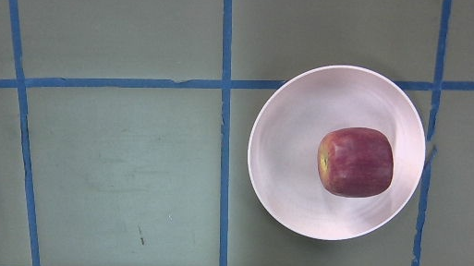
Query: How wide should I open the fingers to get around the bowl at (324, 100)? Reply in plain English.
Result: 19.5 centimeters or so.
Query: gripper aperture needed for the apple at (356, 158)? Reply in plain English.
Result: 7.6 centimeters
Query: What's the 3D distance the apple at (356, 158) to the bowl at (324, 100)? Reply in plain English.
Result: Looks like 9.0 centimeters.
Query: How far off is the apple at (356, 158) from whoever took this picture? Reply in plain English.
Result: It's roughly 43.2 centimeters from the lens.
